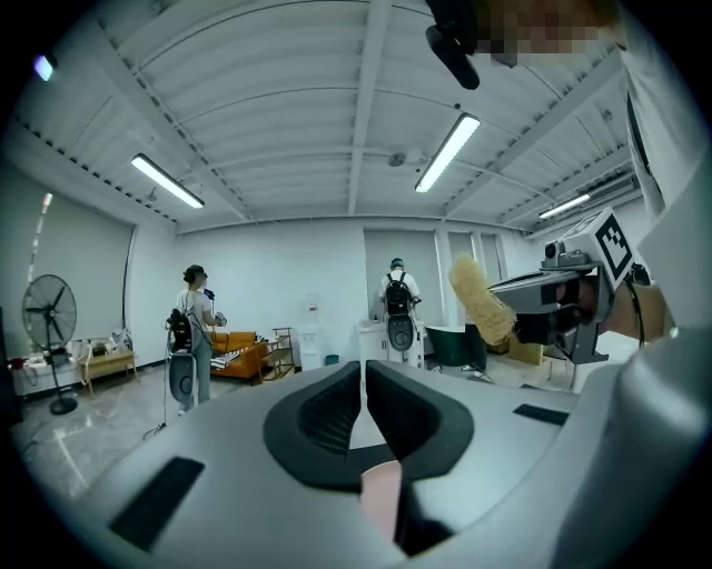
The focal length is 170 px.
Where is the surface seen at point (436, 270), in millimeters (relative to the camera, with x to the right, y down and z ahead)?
(1600, -199, 3195)

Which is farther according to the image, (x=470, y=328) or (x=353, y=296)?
(x=353, y=296)

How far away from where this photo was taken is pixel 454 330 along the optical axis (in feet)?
7.488

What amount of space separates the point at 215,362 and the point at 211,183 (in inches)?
92.14

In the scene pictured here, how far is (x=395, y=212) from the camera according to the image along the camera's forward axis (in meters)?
2.860

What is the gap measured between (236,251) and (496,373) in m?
4.489

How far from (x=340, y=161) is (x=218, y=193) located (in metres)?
1.647

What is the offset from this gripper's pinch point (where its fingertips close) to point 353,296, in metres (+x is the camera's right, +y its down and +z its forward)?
(-0.076, 0.210, 2.669)

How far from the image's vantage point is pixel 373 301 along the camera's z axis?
2887 millimetres

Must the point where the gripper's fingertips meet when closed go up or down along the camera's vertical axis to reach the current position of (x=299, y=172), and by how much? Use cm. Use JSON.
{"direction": "up", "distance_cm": 144.1}

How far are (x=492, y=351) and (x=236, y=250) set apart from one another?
16.185 ft

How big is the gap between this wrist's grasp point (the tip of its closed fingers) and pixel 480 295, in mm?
120

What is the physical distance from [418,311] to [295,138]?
320.2cm

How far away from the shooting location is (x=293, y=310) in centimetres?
261.2

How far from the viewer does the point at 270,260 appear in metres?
2.655

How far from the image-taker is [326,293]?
8.933 ft

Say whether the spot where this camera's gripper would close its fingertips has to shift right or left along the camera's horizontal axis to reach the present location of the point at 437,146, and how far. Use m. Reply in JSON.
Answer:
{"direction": "right", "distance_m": 0.898}

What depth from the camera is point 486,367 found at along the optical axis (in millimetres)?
1959

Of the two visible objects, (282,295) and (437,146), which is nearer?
(437,146)

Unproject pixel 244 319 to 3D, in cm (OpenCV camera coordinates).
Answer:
(-189.8, 65.9, 247.0)

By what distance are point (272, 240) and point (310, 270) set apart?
888 mm

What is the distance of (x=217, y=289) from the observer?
96.20 inches

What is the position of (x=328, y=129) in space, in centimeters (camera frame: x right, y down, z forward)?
(-27.8, -147.7, 129.5)

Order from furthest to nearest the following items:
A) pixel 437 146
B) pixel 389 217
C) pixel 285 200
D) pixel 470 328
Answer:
pixel 389 217 → pixel 285 200 → pixel 470 328 → pixel 437 146

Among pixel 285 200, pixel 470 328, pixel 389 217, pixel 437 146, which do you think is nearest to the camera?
pixel 437 146

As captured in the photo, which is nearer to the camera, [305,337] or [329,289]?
[305,337]

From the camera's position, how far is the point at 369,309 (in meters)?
2.854
